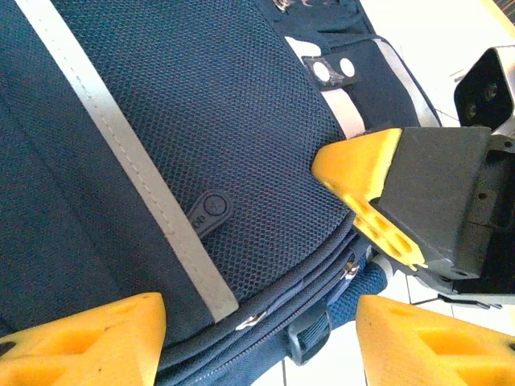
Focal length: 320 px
Tell me the distance from the camera to point (x=340, y=174).
=> 13.7 cm.
Report the depth value at point (x=260, y=153).
=> 13.7 cm.
Camera-wise, point (x=503, y=124) or point (x=233, y=199), which is closer?
=> Point (x=233, y=199).
What is the depth value of point (x=317, y=120)?
=> 15.6 cm.
Checking: how far is point (x=351, y=206) from my camera right now?
=> 14.1 cm.
What's the depth of point (x=191, y=370) in this frame?
=> 10.6 cm.
